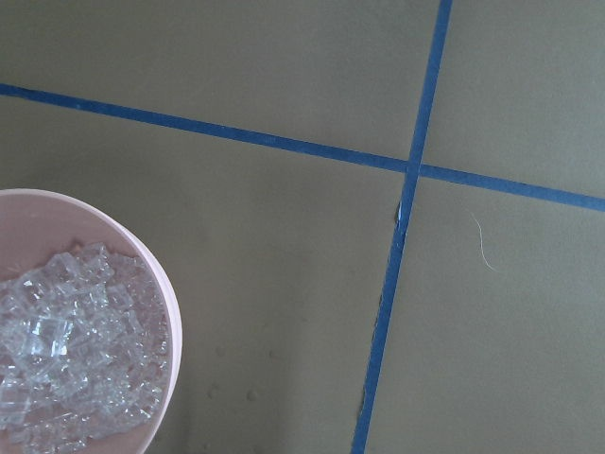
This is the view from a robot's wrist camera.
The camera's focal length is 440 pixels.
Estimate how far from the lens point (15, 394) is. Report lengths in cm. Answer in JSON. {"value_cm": 31.4}
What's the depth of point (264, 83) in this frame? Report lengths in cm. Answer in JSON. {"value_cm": 37.1}
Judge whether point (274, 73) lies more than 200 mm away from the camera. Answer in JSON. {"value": true}
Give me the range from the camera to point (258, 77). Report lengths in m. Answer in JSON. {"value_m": 0.371}
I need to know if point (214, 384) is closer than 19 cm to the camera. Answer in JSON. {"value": false}
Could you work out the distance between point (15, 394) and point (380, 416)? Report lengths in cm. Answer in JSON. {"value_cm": 27.4}
